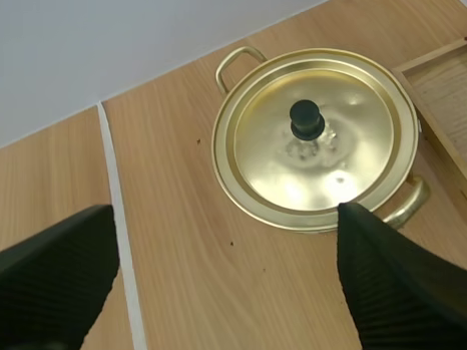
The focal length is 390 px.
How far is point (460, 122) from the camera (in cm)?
36.3
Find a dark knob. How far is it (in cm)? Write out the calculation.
Location: (308, 123)
Endpoints: (307, 100), (307, 139)
Size in the image = 139 - 100 = 39 px
Physical size ≈ 3.2 cm
Distance = focal length × physical size / size in the image = 390 × 3.2 / 39 = 32.0 cm
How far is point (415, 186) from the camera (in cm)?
26.3
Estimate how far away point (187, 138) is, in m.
0.436
